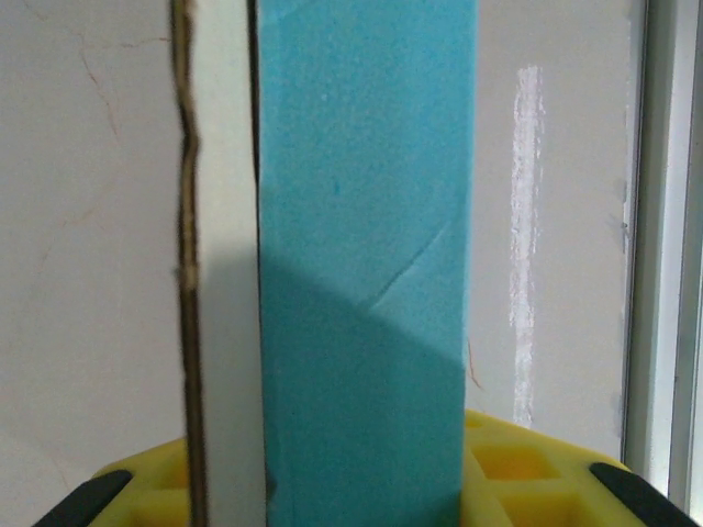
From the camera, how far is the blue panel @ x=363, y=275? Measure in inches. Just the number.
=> 2.3
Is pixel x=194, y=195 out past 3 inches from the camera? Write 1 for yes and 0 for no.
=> 0
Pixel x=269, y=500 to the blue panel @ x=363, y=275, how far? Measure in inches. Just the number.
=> 1.4
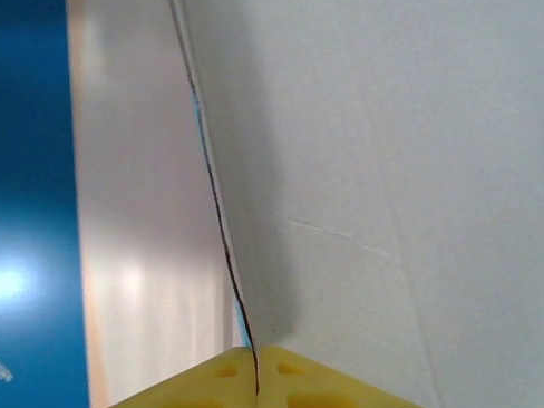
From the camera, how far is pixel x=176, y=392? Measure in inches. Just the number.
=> 2.8
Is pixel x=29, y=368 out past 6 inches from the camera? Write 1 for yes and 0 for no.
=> 1
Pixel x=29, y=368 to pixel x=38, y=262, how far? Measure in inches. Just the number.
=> 3.6
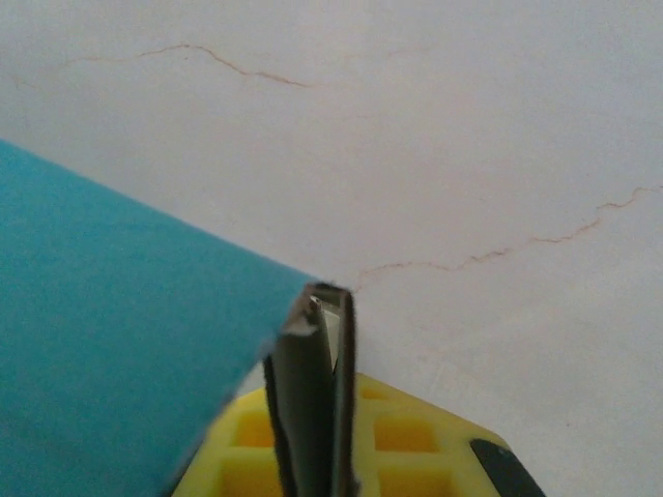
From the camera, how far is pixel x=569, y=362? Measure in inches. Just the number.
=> 6.2
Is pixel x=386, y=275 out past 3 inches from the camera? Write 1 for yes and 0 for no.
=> 1
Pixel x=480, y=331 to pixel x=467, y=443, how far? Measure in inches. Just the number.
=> 4.1
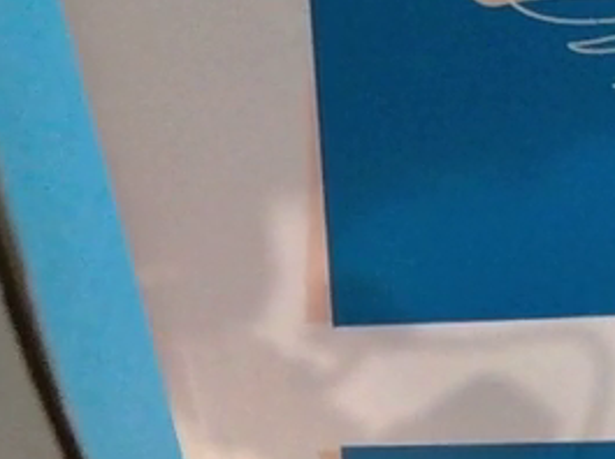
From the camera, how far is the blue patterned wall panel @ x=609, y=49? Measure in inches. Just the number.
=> 18.8
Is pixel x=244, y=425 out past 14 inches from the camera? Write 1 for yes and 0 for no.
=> 1
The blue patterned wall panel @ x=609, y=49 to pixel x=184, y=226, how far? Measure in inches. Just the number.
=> 9.5
